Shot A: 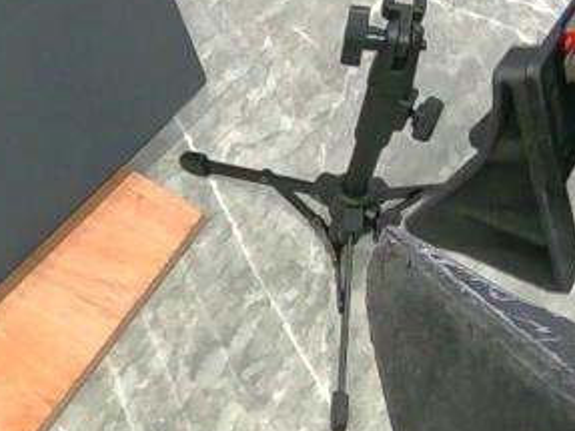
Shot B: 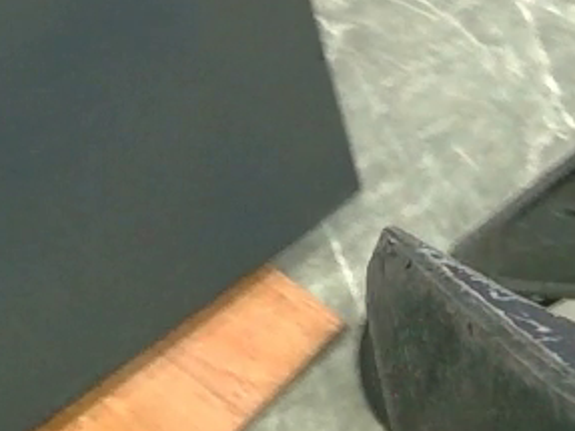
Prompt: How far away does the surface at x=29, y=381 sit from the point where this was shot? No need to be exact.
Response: 449 millimeters from the camera.

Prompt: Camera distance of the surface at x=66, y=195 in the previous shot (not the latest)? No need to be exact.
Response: Depth: 500 millimeters.

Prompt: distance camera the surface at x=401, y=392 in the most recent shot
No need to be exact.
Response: The depth is 139 millimeters.

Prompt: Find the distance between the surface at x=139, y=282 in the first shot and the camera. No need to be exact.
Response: Roughly 509 millimeters.

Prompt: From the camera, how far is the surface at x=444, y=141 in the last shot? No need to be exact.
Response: About 667 millimeters from the camera.

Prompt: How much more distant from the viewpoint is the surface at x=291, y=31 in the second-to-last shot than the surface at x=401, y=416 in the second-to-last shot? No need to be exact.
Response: Around 513 millimeters, I think.

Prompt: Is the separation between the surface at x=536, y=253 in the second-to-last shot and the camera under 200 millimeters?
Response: no

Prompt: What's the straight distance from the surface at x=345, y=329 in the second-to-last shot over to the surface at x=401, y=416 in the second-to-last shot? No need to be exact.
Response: It's about 369 millimeters.

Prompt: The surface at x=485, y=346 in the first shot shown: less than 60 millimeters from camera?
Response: no

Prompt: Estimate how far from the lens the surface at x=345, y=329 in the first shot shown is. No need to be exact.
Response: Its depth is about 506 millimeters.

